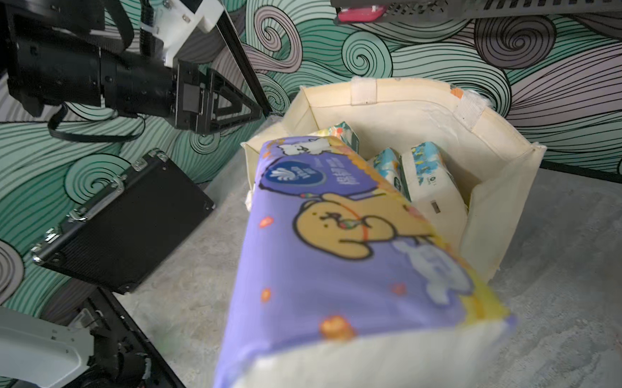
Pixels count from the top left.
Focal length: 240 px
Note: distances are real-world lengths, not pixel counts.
Point (306,80) from point (283,19), distance? No need to be exact.
164 millimeters

From the camera, how far is point (306,80)? No need to be exact.
767 millimeters

how far away is point (411,177) from the camera in this shot
No need to be exact.
320 millimeters

From the camera, how far is point (42,67)? No need to be exact.
214 millimeters

Please compute the straight-line distance between point (559,287) and point (411,177). No need to be exact.
331 millimeters

